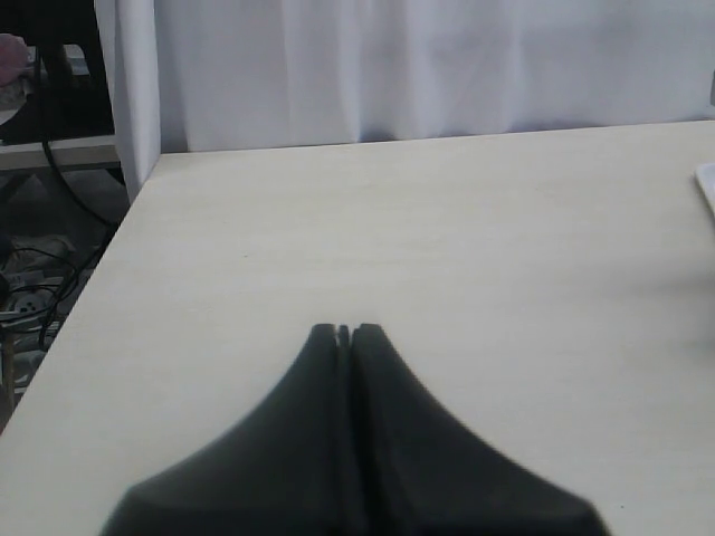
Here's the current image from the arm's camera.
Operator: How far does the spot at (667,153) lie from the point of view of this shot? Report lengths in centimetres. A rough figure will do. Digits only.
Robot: 62
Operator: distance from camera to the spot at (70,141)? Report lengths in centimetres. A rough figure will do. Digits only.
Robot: 73
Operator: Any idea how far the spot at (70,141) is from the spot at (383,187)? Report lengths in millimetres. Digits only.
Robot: 438
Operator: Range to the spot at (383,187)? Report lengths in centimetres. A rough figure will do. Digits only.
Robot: 58
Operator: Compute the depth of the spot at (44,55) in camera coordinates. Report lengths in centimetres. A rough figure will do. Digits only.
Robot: 72
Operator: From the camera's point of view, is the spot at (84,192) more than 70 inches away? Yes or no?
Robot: No
